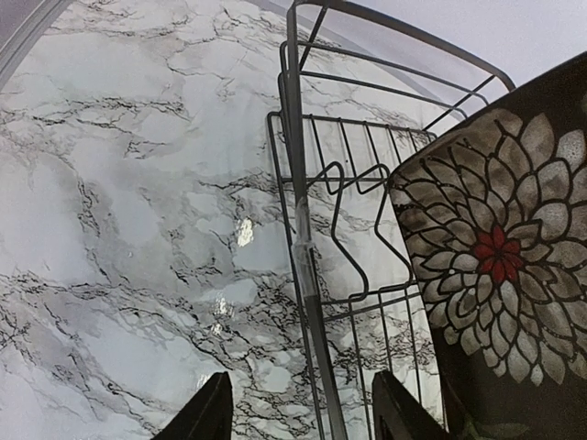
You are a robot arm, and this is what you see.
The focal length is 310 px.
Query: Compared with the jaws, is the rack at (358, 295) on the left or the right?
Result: right
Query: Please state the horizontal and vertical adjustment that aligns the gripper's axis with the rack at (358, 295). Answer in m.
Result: 0.048 to the right, then 0.069 down
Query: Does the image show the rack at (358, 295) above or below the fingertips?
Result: above
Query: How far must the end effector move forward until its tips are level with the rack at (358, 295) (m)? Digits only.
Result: 0.144
